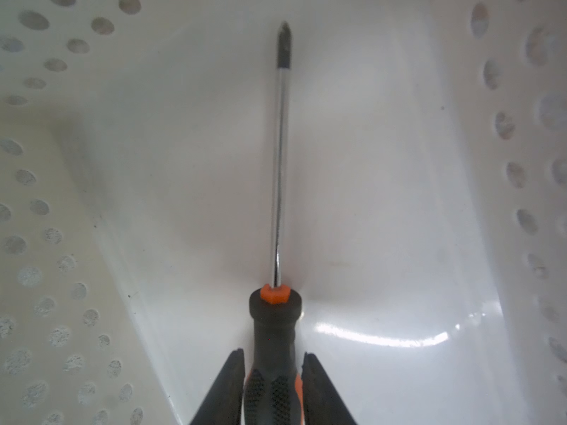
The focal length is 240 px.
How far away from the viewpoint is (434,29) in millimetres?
83

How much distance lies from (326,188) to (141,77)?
0.098 m

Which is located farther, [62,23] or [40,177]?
[40,177]

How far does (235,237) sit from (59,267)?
8.8 centimetres

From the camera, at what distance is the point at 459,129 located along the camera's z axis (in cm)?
8.8

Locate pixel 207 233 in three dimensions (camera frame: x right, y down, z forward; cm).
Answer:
(-3.9, 1.0, 12.1)

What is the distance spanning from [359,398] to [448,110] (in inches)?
5.16

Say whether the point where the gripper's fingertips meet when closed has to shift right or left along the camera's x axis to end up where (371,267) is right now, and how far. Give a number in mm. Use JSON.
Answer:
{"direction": "right", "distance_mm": 41}

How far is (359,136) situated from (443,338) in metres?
0.089

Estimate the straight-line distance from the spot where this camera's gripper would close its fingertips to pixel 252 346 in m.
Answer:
0.043

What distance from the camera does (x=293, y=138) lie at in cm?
10.2

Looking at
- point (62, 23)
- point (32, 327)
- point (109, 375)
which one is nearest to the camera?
point (62, 23)

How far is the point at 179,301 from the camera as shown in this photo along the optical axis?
134 millimetres

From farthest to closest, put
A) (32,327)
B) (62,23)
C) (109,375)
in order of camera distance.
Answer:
(109,375) > (32,327) > (62,23)

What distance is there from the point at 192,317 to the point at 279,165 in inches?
3.74

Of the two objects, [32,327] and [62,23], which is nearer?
[62,23]

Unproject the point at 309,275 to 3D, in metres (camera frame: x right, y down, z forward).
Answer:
(0.012, 0.028, 0.115)

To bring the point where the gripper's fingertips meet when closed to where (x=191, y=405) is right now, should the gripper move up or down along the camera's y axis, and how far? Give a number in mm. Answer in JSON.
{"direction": "down", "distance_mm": 64}

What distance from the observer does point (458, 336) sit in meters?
0.103

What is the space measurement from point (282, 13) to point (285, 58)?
0.053 ft

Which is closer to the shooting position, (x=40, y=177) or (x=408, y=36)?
(x=408, y=36)

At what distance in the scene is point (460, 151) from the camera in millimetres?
89

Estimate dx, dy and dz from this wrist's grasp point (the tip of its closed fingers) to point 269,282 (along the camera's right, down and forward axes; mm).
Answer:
(-5, -20, 21)

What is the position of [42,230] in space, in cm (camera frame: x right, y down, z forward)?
(-11.8, 0.8, 11.3)

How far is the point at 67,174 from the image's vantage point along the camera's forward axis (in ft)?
0.416

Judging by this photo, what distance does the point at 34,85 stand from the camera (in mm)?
94

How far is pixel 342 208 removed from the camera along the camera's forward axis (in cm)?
10.4
